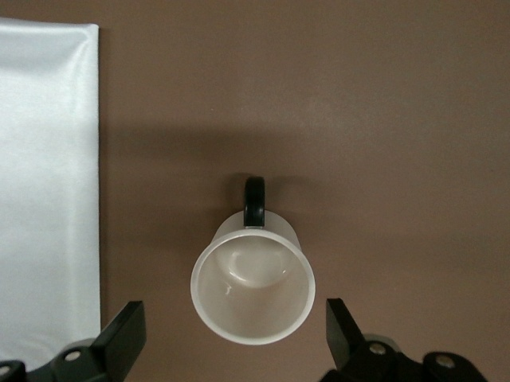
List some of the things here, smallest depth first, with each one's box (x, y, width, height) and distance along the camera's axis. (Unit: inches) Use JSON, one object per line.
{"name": "white mug", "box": [190, 177, 126, 168], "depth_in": 12.6}
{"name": "white satin cloth", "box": [0, 18, 100, 352], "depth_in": 13.0}

